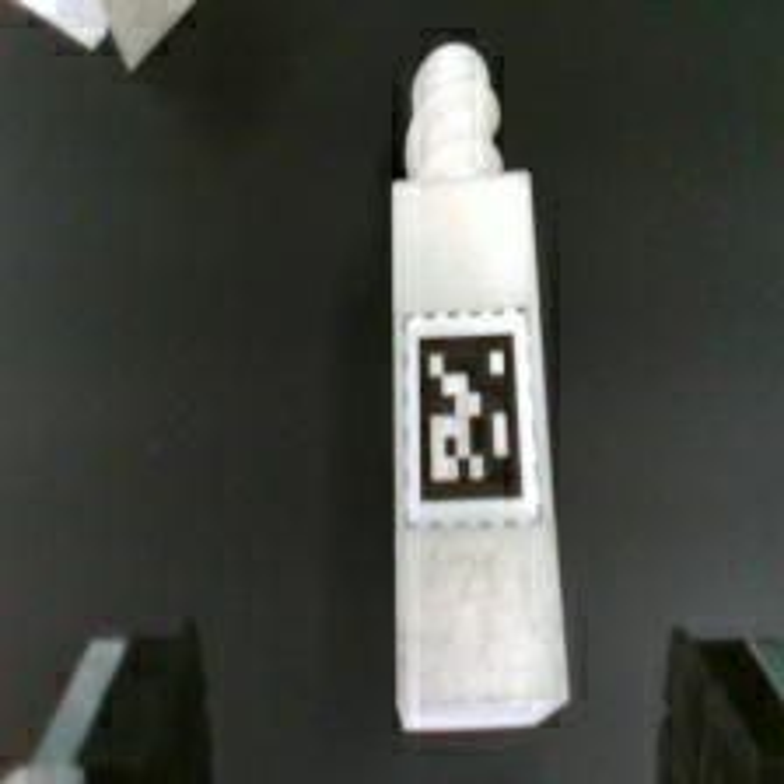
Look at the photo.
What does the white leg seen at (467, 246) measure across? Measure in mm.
Approx. 29 mm.
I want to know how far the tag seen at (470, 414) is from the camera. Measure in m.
Approx. 0.105 m.
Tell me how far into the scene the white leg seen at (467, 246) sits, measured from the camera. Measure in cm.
Approx. 11.6 cm.
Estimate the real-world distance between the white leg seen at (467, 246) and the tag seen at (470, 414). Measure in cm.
Approx. 2.2 cm.
